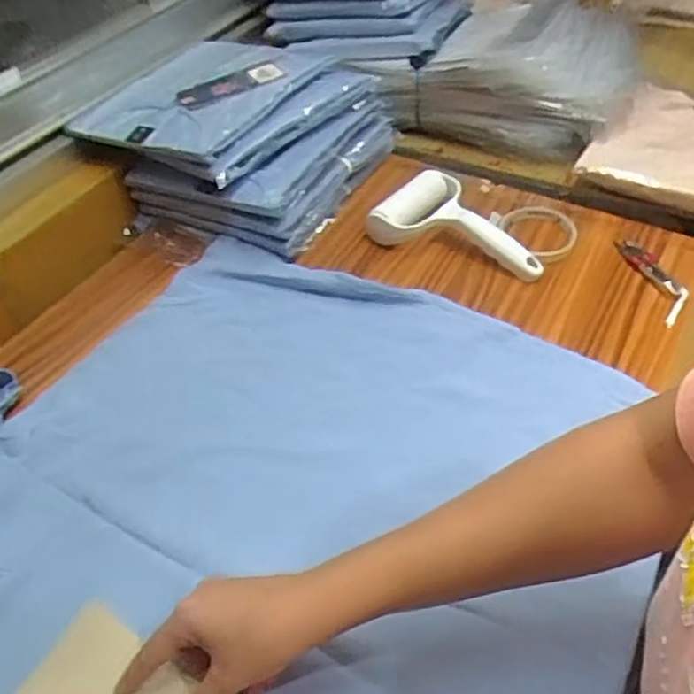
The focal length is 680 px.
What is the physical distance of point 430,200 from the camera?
802mm

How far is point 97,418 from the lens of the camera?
1.971 feet

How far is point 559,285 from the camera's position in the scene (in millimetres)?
718

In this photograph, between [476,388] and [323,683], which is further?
[476,388]

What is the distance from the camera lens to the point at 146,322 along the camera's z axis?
692 millimetres

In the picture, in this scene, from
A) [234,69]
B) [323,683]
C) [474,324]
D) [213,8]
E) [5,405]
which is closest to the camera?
[323,683]

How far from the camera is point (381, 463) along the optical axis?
567 mm

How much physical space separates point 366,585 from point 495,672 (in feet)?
0.443

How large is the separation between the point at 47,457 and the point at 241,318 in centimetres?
22.2

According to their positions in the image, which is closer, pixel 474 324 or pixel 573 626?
pixel 573 626

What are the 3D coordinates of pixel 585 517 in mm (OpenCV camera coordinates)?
(126, 90, 360)

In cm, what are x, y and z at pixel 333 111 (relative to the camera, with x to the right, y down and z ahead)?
(-1.6, -26.7, 77.3)

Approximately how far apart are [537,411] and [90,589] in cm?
39.0

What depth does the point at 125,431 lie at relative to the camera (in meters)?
0.593

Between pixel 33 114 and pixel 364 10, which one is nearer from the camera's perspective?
pixel 33 114

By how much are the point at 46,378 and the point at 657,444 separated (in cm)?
52.2

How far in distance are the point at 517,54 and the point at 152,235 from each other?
47.4cm

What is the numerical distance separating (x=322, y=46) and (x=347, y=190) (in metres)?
0.221

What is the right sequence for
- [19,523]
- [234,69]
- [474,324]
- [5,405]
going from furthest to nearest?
1. [234,69]
2. [474,324]
3. [5,405]
4. [19,523]

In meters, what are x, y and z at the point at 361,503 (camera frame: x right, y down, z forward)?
(0.012, 0.124, 0.542)

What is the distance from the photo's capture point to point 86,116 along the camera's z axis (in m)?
0.739

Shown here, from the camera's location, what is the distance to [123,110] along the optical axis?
28.83 inches

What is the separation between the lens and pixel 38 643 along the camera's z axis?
1.569 ft
